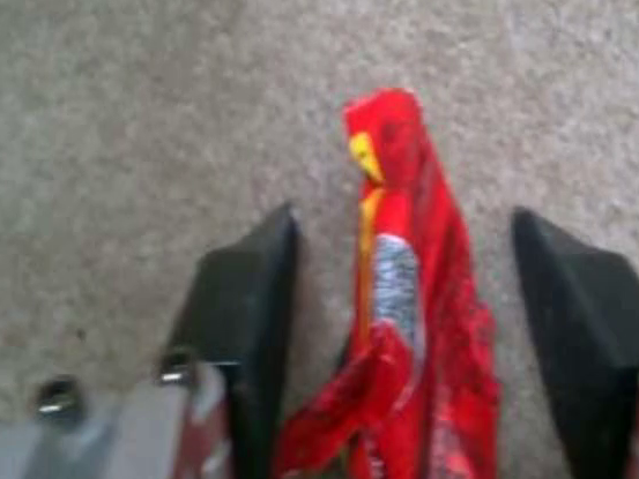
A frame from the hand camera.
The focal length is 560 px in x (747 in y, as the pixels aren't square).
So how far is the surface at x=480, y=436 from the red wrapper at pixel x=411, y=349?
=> 0.018 meters.
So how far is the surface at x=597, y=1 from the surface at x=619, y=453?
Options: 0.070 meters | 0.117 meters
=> 0.117 meters
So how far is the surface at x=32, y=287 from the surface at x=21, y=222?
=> 0.014 meters.
